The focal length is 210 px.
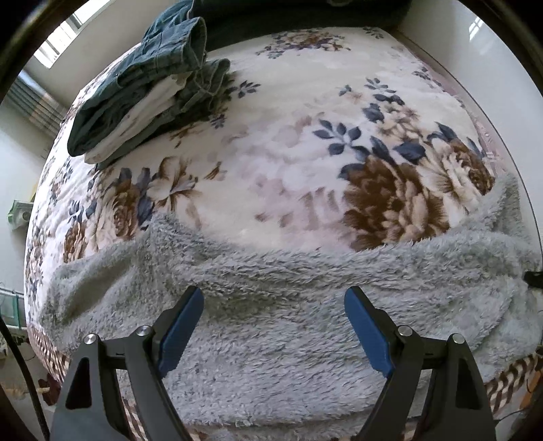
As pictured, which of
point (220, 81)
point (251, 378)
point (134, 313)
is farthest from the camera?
point (220, 81)

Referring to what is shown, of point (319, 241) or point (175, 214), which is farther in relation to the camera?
point (175, 214)

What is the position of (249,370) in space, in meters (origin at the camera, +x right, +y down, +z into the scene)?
(-0.022, 0.129, 0.160)

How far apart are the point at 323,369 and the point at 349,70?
1.504 ft

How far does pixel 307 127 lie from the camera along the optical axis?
0.850 feet

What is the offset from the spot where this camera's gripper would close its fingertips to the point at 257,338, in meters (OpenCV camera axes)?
(-0.014, 0.063, 0.040)

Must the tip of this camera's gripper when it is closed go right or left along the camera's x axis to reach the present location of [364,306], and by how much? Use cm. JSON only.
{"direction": "right", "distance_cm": 4.5}

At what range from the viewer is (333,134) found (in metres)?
0.249

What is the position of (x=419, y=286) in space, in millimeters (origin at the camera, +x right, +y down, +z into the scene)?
(139, 53, 156)

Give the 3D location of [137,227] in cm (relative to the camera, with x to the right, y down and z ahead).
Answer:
(-20.1, -0.4, 26.3)

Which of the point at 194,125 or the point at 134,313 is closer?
the point at 134,313

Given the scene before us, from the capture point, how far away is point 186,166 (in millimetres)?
276

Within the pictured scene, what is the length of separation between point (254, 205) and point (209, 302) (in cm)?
11.7

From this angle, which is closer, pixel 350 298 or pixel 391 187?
pixel 350 298

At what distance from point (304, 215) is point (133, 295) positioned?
0.227 meters

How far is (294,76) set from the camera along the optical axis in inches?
11.83

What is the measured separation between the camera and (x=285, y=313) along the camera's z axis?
17.6 cm

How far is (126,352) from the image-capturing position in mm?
53

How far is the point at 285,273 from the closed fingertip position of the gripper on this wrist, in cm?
5.2

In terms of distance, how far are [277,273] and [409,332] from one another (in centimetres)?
12.8

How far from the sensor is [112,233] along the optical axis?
271 millimetres

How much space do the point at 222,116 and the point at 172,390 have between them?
38.9 centimetres

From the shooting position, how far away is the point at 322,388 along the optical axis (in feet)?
0.474

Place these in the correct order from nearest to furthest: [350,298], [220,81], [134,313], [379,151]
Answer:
[350,298]
[134,313]
[379,151]
[220,81]

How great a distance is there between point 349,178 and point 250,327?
192mm

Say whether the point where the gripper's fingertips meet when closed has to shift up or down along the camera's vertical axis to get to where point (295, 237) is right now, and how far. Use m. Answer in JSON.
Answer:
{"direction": "up", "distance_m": 0.027}

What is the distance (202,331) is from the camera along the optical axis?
0.182m
